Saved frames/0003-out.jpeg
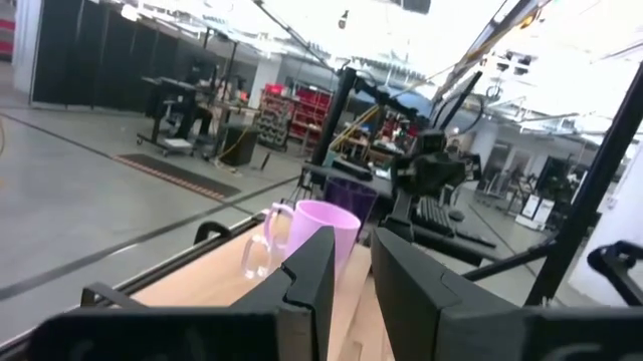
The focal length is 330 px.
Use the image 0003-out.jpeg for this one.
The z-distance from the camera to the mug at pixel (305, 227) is 0.387 meters.
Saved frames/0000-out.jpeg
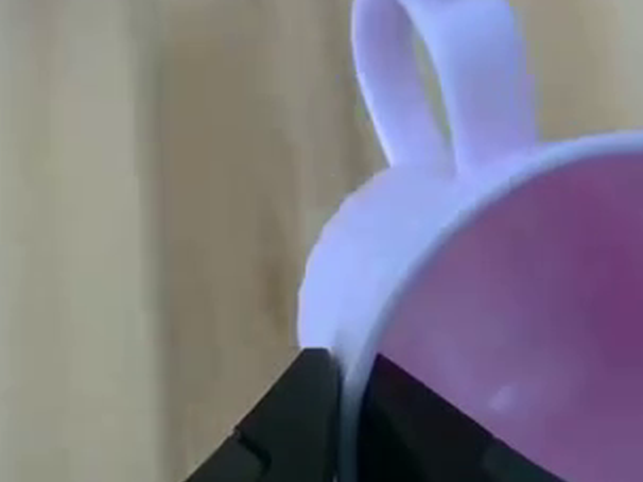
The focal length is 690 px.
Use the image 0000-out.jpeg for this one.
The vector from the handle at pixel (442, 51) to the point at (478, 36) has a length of 0.006 meters.
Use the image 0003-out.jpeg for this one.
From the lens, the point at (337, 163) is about 1.397 meters away.
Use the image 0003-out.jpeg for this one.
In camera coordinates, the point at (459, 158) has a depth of 0.583 meters.
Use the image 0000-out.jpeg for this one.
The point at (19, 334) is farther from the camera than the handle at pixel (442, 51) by 0.289 meters.
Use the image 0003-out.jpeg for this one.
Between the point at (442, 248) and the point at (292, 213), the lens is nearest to the point at (292, 213).
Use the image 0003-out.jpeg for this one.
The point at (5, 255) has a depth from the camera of 1.491 meters.
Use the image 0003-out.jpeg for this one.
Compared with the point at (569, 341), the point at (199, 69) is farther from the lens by 5.005 meters.
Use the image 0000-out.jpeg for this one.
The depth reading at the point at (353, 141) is 0.419 meters.
